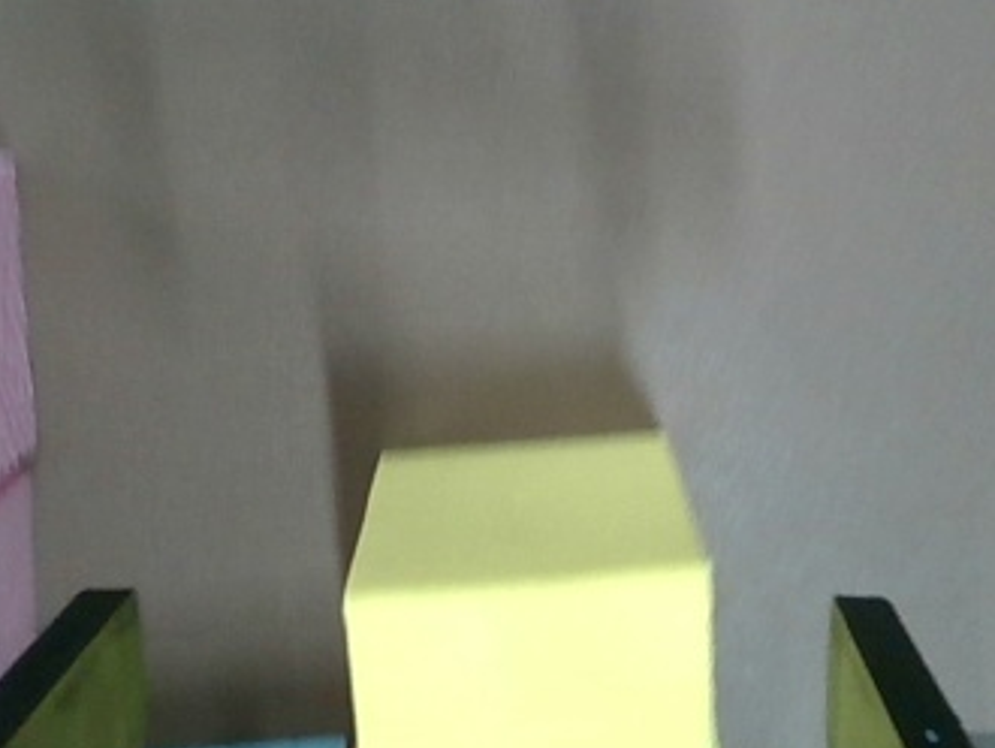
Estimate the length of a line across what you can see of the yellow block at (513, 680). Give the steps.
True span ~ 5.1 cm
Opposite edges: (351, 680), (713, 680)
Apparent span = 713 - 351 = 362 px
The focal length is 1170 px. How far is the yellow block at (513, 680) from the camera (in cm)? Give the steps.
Depth = focal length * true span / apparent span = 1170 * 5.1 / 362 = 16.5 cm
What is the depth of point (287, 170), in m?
0.23
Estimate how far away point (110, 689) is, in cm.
13.1
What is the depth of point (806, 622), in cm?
25.0
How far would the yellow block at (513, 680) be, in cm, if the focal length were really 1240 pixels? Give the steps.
Depth = focal length * true span / apparent span = 1240 * 5.1 / 362 = 17.5 cm
